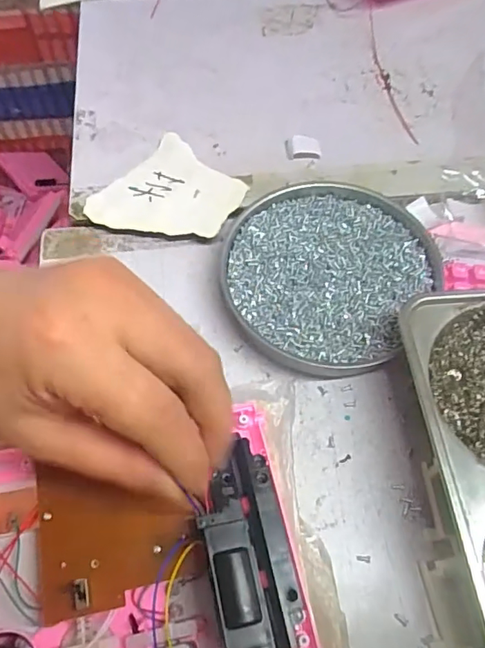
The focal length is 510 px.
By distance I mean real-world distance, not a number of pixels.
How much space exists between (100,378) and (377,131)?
337mm

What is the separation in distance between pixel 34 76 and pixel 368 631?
1.208 m

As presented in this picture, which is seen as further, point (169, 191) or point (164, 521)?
point (169, 191)

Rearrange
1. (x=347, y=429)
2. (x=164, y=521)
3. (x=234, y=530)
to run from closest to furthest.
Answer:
1. (x=234, y=530)
2. (x=164, y=521)
3. (x=347, y=429)

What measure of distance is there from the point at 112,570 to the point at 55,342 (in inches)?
4.95

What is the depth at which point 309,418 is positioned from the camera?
30.6cm

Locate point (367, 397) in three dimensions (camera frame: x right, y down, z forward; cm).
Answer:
(7.6, 4.5, 31.2)

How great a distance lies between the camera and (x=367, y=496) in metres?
0.285

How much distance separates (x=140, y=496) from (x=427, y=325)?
0.180m

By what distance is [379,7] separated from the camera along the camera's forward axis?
50.1 cm

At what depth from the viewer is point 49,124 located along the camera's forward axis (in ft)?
4.015

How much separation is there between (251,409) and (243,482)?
39 millimetres

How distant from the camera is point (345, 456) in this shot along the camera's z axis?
294 mm

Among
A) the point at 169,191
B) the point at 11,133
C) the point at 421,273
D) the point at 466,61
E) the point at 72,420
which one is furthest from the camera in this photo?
the point at 11,133

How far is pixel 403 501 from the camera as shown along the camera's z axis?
28.4 centimetres

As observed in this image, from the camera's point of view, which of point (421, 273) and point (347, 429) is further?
point (421, 273)

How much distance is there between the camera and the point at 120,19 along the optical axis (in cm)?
48.5

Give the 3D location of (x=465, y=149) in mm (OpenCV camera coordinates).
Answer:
(169, -132, 405)

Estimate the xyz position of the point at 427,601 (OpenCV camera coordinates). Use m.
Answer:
(0.094, 0.141, 0.259)

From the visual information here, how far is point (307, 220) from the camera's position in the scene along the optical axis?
36.1 centimetres

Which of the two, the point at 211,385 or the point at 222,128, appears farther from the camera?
the point at 222,128

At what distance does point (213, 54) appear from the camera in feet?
1.513

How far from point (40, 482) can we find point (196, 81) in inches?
13.81
